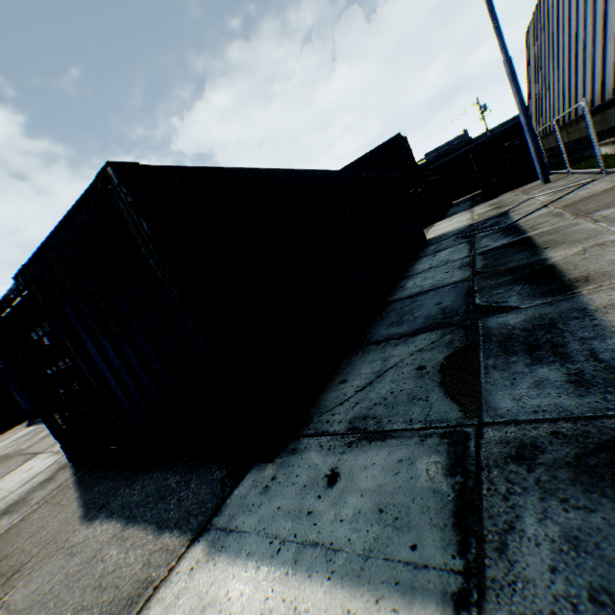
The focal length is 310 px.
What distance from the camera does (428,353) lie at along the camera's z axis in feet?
12.0

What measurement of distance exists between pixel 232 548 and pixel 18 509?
4.94m

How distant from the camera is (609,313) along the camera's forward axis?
281 cm

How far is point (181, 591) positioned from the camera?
207cm

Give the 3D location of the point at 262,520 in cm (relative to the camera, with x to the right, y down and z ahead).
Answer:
(-34, 162, 234)

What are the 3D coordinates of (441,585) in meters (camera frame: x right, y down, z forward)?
(0.63, 1.31, 1.45)

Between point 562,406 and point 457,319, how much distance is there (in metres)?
2.15

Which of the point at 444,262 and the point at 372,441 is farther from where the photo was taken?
the point at 444,262

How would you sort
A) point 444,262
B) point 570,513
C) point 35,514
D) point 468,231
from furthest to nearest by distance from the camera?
point 468,231 > point 444,262 > point 35,514 > point 570,513

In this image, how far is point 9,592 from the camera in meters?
2.91

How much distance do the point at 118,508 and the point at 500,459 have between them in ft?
12.8

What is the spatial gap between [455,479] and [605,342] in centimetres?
177

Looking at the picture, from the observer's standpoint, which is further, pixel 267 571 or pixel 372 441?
pixel 372 441

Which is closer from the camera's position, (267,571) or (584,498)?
(584,498)

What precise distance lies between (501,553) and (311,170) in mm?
5694

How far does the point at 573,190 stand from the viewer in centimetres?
878

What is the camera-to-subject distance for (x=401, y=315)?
5.34m

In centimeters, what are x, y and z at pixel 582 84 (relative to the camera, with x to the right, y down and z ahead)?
(1415, -1148, 1580)

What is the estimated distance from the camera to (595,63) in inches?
562

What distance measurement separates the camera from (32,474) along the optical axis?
634cm

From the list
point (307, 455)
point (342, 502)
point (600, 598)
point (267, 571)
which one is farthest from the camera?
point (307, 455)

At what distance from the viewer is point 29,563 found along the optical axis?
10.6ft

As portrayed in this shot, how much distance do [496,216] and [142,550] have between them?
40.6 feet
